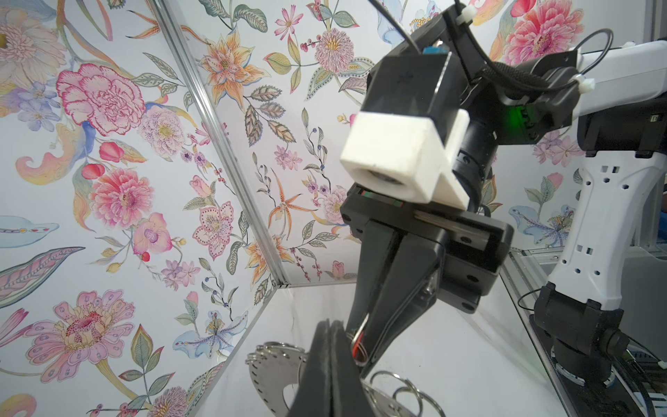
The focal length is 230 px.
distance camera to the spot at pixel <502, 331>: 47.7 centimetres
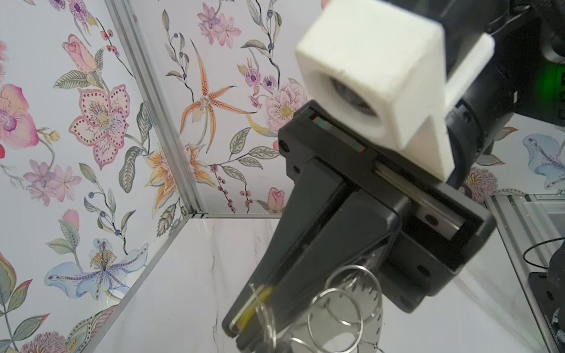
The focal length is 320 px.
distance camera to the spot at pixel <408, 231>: 14.6 centimetres
